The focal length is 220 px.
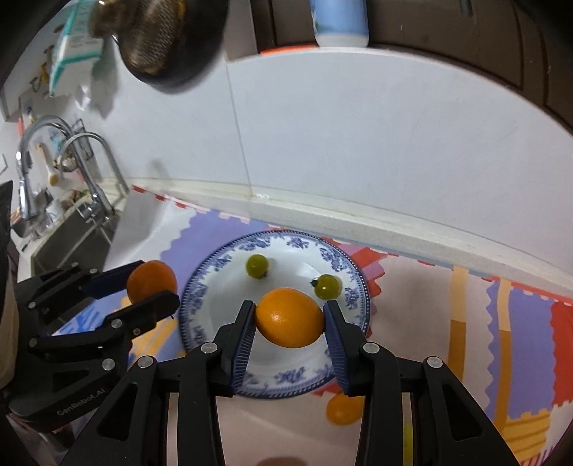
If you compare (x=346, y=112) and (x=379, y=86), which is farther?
(x=346, y=112)

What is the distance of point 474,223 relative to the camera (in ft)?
0.654

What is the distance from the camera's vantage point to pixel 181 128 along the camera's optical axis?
0.938ft

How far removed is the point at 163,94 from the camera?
9.61 inches

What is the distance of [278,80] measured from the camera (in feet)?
0.620

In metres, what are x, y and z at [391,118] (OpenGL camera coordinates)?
(0.100, 0.126, -0.174)

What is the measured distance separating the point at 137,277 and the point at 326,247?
21.9 centimetres

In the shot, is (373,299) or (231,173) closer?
(373,299)

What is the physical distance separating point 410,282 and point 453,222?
3.65 inches

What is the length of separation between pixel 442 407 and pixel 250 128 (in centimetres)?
30.2

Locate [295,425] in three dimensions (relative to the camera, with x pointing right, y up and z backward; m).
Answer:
(0.005, -0.159, -0.150)

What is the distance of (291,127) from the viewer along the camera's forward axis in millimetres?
227

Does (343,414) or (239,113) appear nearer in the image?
(343,414)

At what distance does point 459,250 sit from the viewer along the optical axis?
21.9 centimetres

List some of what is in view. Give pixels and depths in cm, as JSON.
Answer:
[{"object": "lighter orange fruit", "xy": [290, 318], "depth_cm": 9.8}]

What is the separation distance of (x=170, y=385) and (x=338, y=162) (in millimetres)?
250

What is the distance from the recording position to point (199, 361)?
2.54 inches

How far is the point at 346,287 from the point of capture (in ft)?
0.789
